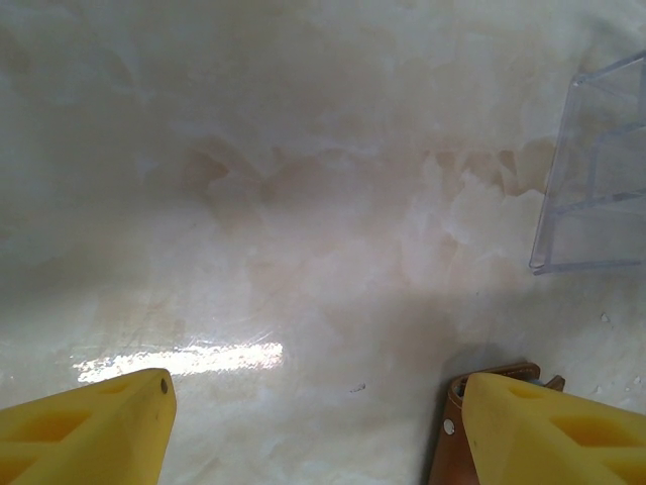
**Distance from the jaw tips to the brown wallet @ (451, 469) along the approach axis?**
5.1 cm.

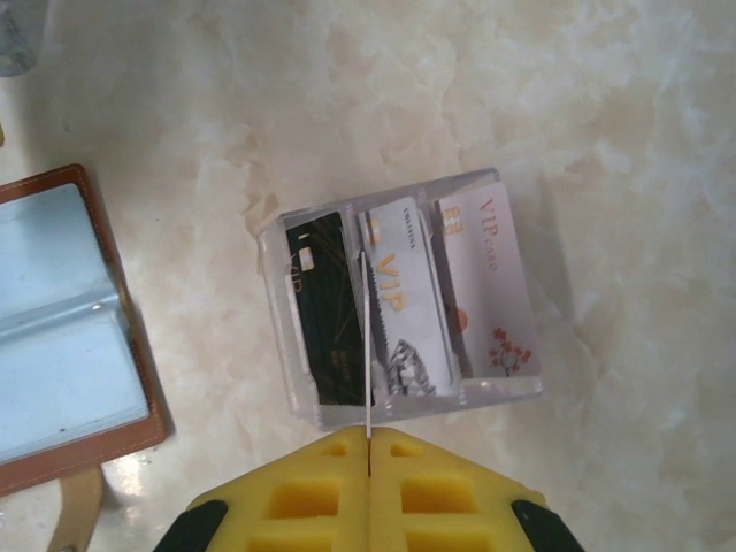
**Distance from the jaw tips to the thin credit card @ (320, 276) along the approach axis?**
13.2 cm.

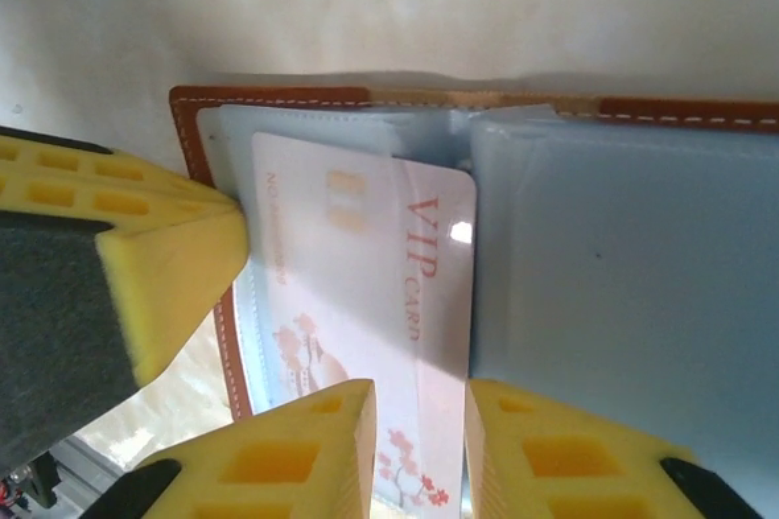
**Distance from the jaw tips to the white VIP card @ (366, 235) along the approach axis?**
2.1 cm.

